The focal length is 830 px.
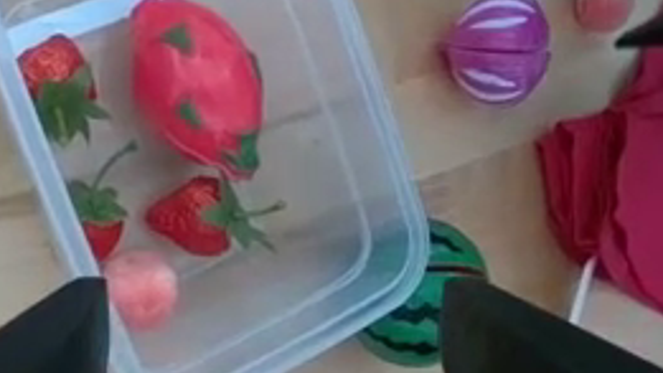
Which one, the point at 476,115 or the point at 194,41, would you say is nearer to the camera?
the point at 194,41

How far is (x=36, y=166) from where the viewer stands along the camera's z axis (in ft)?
0.741

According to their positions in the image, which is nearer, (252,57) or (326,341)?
(326,341)

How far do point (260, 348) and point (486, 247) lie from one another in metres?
0.182

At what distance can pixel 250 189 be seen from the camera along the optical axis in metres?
0.355

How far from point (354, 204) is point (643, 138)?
0.614 feet

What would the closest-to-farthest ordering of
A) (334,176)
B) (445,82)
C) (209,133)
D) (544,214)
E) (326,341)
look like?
(326,341), (209,133), (334,176), (445,82), (544,214)

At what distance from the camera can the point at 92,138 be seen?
12.53 inches

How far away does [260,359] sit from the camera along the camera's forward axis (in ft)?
0.862

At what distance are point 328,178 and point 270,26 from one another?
63 millimetres

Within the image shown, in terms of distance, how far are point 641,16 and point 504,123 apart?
12.3 centimetres

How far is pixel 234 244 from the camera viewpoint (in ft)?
1.145

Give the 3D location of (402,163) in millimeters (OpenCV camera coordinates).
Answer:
(23, -8, 293)

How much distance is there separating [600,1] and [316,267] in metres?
0.222

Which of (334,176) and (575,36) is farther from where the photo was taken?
(575,36)

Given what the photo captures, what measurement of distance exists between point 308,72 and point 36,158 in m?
0.115

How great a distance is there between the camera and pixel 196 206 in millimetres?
309

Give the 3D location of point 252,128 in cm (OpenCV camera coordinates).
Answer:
(-3.0, -2.2, 30.6)

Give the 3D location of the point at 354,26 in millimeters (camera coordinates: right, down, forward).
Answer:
(7, -55, 286)

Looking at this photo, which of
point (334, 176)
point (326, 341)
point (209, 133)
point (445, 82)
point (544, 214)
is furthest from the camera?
point (544, 214)

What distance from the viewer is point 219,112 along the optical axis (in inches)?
11.64

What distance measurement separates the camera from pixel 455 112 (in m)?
0.417

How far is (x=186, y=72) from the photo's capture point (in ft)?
0.961
